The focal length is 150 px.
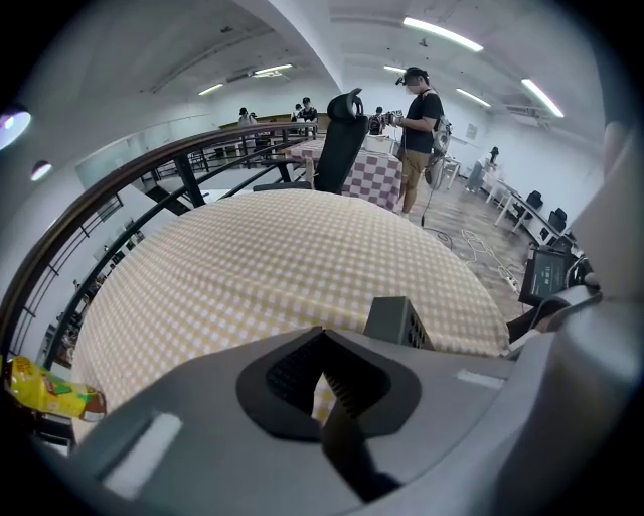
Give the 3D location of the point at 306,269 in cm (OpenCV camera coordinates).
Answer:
(-2.7, 2.5, 25.3)

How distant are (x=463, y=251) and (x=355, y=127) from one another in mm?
2008

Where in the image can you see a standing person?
(418, 131)

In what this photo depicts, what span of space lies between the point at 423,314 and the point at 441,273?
0.384 ft

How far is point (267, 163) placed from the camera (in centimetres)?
94.1

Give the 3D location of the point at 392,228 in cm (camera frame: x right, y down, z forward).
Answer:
(17.2, -6.5, 34.7)

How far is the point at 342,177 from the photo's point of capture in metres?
0.713

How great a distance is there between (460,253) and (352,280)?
2.111 m

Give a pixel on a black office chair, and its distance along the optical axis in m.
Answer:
[339,145], 0.690 m

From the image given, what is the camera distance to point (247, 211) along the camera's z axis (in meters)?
0.372

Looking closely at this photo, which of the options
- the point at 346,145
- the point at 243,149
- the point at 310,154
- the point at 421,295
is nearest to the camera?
the point at 421,295

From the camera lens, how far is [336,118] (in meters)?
0.643

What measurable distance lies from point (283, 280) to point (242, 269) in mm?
81

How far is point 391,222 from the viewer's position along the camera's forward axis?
14.37 inches

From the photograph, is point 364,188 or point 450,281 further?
point 364,188

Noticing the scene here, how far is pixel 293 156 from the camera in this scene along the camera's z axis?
1147 mm

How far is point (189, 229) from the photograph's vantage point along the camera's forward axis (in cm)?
33.2

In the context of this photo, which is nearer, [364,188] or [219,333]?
[219,333]

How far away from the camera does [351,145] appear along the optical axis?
2.022 ft
